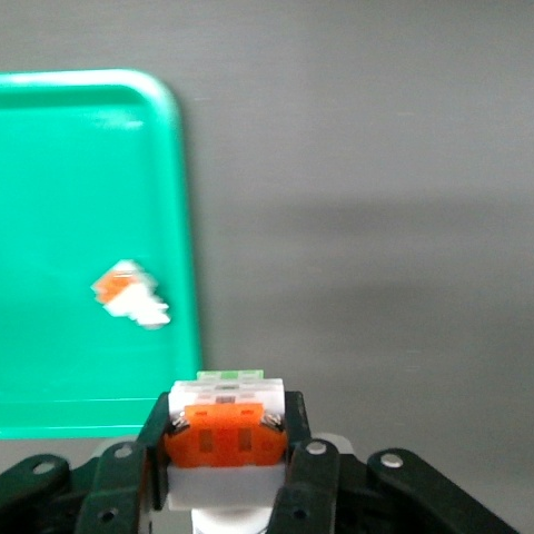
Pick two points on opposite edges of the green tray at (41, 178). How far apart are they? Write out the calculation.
Physical size ≈ 33.5 cm
Opposite edges: (41, 73), (52, 437)
Size in pixels = sqrt((52 - 41)^2 + (437 - 73)^2) = 364 px
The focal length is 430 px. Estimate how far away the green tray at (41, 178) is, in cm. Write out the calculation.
Depth = focal length * physical size / size in pixels = 430 * 33.5 / 364 = 39.6 cm
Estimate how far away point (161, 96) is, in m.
0.328
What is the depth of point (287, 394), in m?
0.157
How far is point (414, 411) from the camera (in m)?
0.450
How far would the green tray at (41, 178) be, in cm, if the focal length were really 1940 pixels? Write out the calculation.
Depth = focal length * physical size / size in pixels = 1940 * 33.5 / 364 = 178.5 cm
